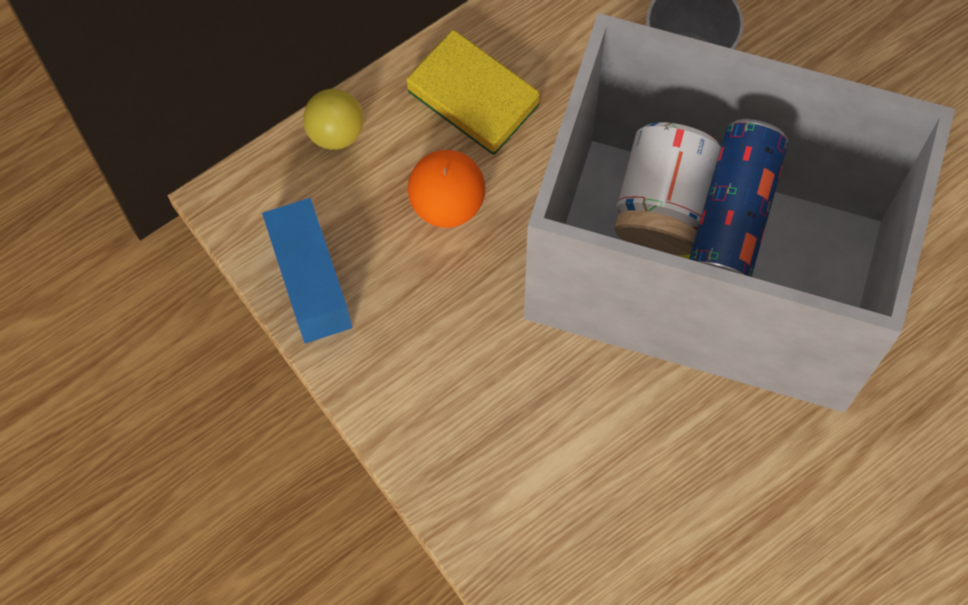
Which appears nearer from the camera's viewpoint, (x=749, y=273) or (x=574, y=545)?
(x=749, y=273)

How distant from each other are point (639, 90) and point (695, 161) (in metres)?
0.111

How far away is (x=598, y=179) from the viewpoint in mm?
1537

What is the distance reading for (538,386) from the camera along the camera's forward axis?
1.471 meters

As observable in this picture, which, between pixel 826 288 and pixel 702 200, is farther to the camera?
pixel 826 288

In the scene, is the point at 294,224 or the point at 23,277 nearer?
the point at 294,224

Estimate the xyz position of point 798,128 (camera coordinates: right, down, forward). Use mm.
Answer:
(271, -150, 1405)

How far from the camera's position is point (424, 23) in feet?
7.467

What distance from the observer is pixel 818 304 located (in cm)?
126.2

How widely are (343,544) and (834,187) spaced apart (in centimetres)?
90.3

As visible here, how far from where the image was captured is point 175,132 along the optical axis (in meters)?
2.082

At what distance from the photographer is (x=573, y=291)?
138.9 centimetres

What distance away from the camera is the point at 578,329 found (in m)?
1.473

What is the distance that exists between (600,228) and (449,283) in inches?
5.91

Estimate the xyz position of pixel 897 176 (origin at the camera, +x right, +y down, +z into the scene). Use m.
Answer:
(0.362, -0.110, 1.431)

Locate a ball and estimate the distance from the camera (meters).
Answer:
[333,119], 1.505 meters

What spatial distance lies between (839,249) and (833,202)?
0.144 feet

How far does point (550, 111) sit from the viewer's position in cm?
156.6

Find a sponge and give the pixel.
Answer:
(473, 91)
